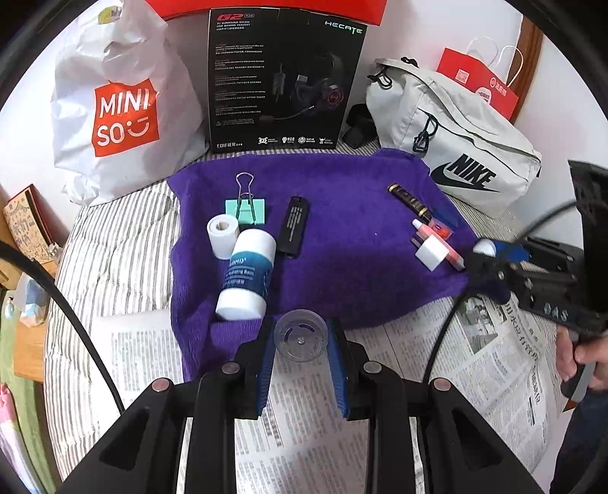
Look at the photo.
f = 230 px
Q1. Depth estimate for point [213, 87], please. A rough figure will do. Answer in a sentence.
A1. In camera coordinates, point [213, 87] has a depth of 23 cm.

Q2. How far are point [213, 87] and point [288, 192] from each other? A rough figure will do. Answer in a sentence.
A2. Taking depth into account, point [213, 87] and point [288, 192] are 18 cm apart.

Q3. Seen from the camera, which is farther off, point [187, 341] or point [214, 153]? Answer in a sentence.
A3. Of the pair point [187, 341] and point [214, 153], the one farther out is point [214, 153].

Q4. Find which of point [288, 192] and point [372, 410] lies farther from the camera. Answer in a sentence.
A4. As for point [288, 192] and point [372, 410], the farther away is point [288, 192].

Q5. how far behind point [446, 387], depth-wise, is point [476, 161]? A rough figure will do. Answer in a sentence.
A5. Behind point [446, 387], at a greater camera distance, sits point [476, 161], by 21 cm.

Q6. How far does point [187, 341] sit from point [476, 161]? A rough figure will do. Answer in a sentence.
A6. The vector from point [476, 161] to point [187, 341] has a length of 44 cm.

